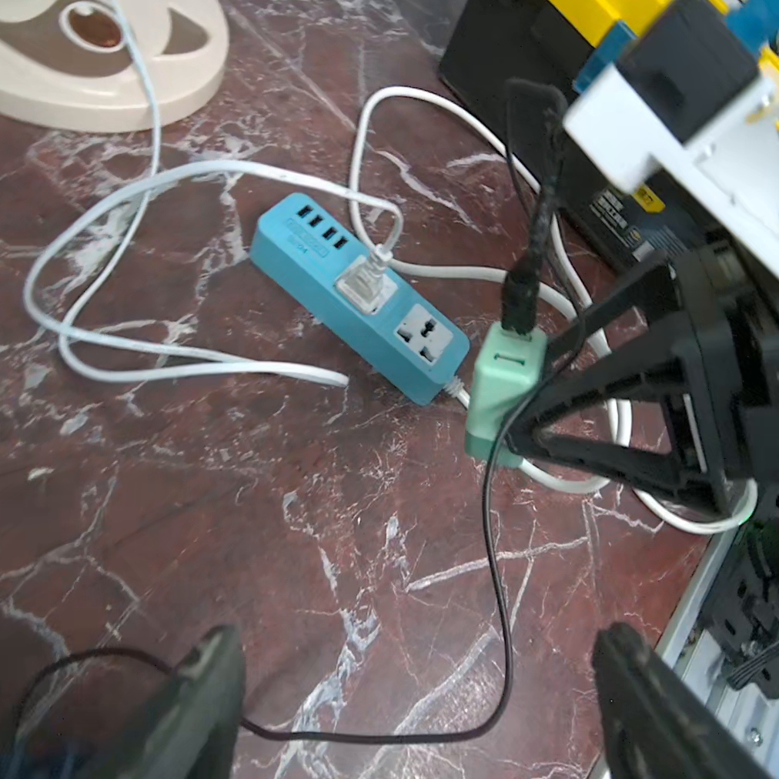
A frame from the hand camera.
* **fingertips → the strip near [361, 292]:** 0.26 m
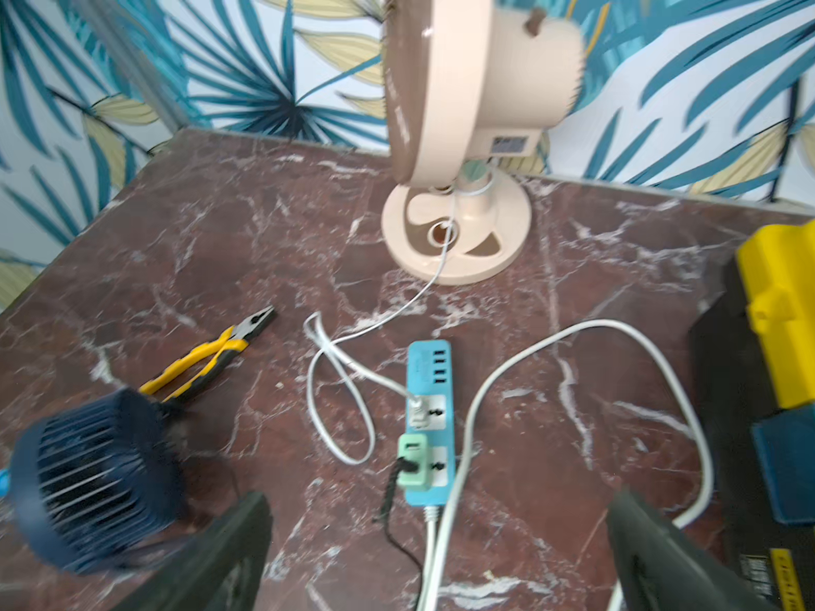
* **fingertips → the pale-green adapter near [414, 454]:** 0.22 m
